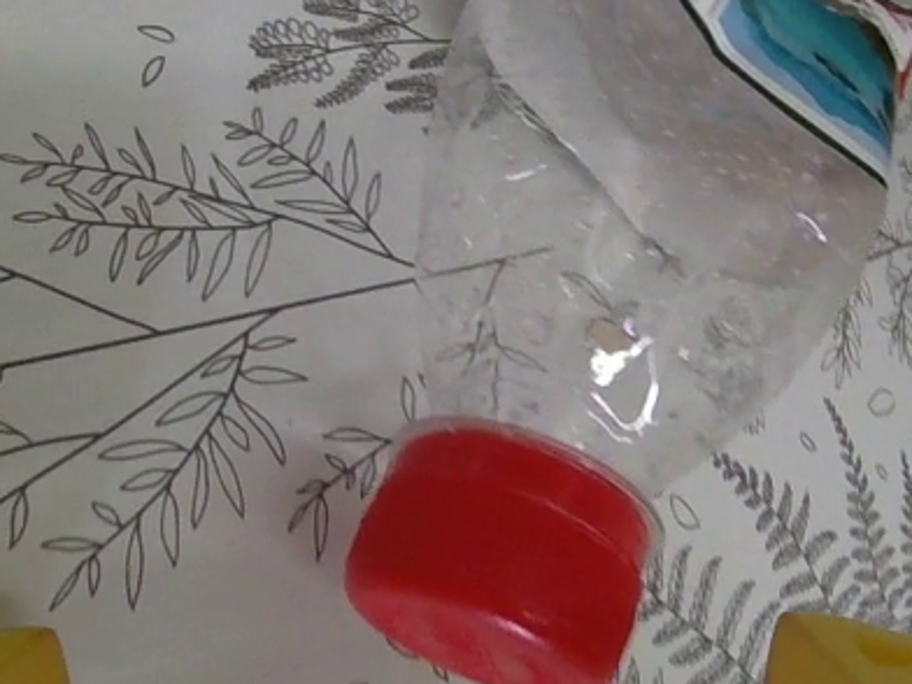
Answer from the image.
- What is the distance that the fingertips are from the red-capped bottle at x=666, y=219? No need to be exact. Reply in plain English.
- Measured from the fingertips, the red-capped bottle at x=666, y=219 is 6 cm away.
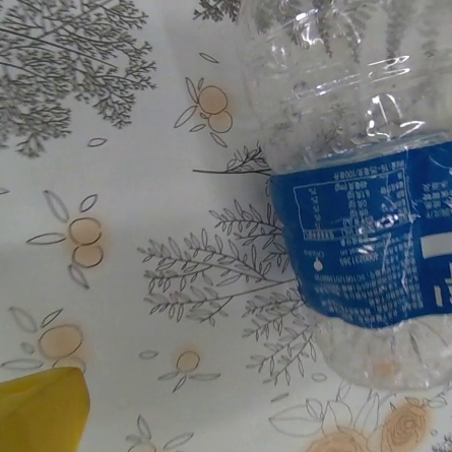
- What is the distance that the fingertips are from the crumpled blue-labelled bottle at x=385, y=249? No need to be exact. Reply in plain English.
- Measured from the fingertips, the crumpled blue-labelled bottle at x=385, y=249 is 4 cm away.
